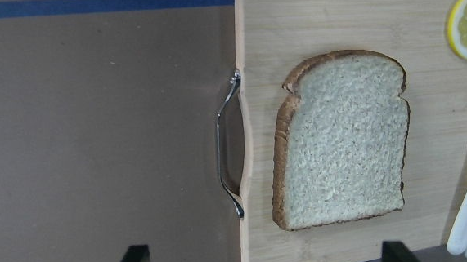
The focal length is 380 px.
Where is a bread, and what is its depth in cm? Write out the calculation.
Position in the image: (341, 131)
Opposite edges: (341, 51), (341, 221)
Span in pixels = 221 − 51 = 170 px
Real span ≈ 13.3 cm
Depth = focal length × real span ÷ span in pixels = 380 × 13.3 ÷ 170 = 29.7 cm
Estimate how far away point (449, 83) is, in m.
0.312
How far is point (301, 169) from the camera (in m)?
0.282
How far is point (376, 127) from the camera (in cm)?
28.8
